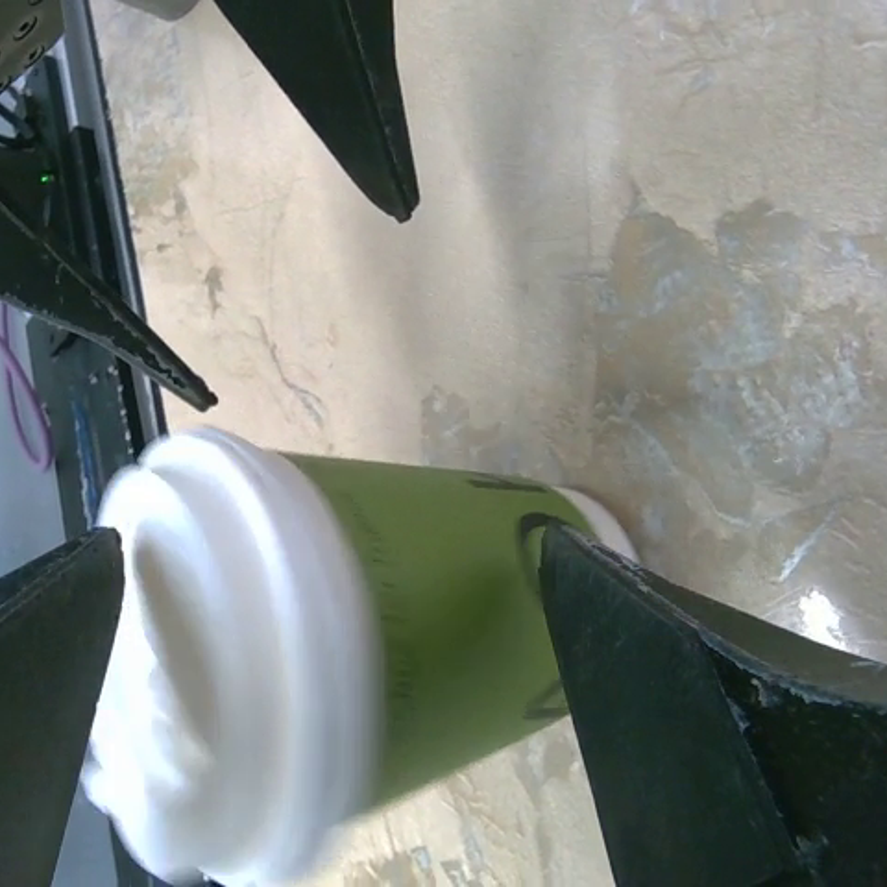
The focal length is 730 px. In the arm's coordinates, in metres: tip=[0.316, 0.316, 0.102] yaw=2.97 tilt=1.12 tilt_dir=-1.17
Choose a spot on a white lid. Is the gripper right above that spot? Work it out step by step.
White lid: at (237, 716)
Going straight down, the gripper lands at: (329, 542)
Error right in the picture ≈ 0.011 m (measured in the arm's xy plane; from this camera angle, the point appears left of the landing spot)
Error up in the picture ≈ -0.024 m
Picture right, in the arm's axes = (cos(yaw), sin(yaw)) = (cos(2.97), sin(2.97)) = (-0.985, 0.171)
Picture up, in the arm's axes = (-sin(yaw), cos(yaw)) = (-0.171, -0.985)
Move = error right × picture right + error up × picture up = 0.011 × (-0.985, 0.171) + (-0.024) × (-0.171, -0.985) = (-0.007, 0.026) m
Goal = tip + move = (0.316, 0.316) + (-0.007, 0.026) = (0.309, 0.342) m
Distance to move = √((-0.007)² + 0.026²) = 0.027 m
Lined up (within 0.02 m)? 0.027 ≥ 0.02, so no
